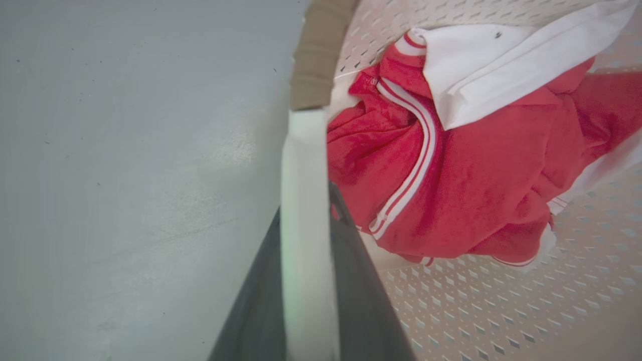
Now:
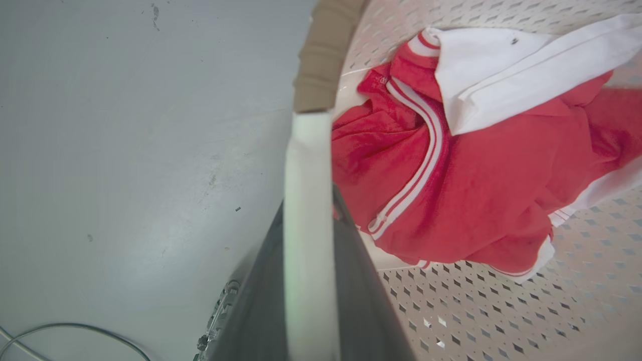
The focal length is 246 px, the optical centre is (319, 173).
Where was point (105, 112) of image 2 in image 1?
out of view
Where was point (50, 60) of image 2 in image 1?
out of view
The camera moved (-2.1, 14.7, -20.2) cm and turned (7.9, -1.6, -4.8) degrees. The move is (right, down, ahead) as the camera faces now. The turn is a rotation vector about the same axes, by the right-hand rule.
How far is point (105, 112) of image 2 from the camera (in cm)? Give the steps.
Same point in image 1: out of view, so can't triangulate
Depth ≈ 37.7 cm
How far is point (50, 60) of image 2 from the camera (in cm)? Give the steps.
Same point in image 1: out of view, so can't triangulate
Depth ≈ 37.7 cm
